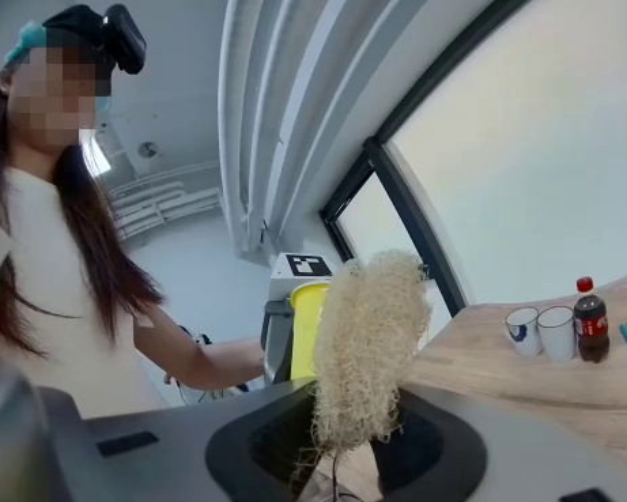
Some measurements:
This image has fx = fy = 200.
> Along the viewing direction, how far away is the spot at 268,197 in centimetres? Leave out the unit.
184
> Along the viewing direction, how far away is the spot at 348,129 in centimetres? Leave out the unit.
102
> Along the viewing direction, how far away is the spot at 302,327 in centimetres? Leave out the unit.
13
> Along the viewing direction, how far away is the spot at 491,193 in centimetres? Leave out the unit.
71
